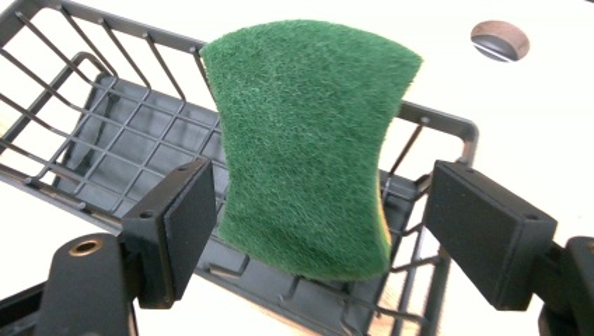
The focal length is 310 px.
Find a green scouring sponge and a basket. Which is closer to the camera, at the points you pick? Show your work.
Green scouring sponge: pixel (310, 79), depth ≈ 10.3 cm
Basket: pixel (109, 115), depth ≈ 20.9 cm
Depths: 10.3 < 20.9
Closer: green scouring sponge
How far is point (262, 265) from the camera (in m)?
0.180
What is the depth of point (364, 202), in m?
0.113
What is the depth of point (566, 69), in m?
0.251
